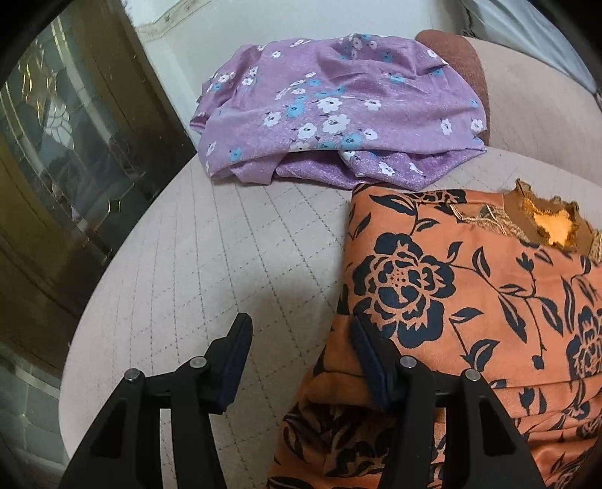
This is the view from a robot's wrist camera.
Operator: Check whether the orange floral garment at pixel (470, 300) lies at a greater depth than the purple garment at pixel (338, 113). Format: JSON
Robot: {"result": false}
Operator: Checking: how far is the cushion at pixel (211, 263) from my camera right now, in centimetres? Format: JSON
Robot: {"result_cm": 23.1}
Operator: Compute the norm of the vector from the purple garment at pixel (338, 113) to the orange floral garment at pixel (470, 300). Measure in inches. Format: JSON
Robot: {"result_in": 8.5}
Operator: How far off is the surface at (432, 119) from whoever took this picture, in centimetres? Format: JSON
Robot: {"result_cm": 22.3}
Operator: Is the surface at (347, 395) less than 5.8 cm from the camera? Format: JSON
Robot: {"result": false}
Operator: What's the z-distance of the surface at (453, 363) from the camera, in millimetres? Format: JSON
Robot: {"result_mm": 97}
